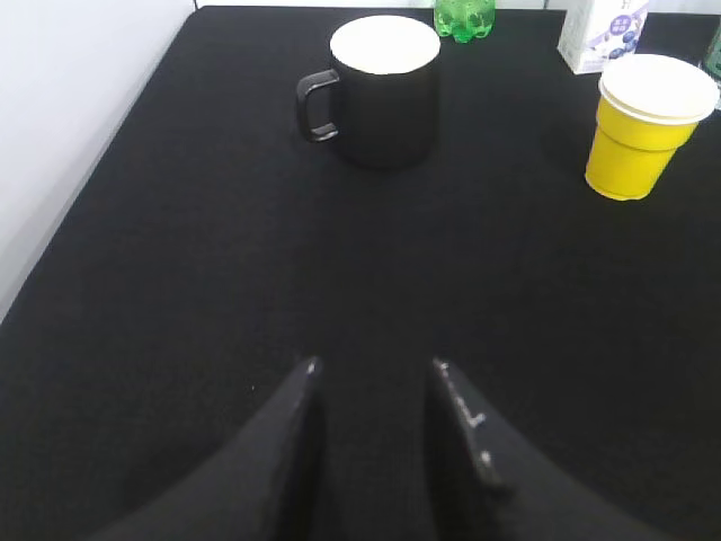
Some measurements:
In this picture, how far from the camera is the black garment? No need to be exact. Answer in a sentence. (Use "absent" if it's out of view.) absent
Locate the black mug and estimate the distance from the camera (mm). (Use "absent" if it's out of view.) (380,89), 390 mm
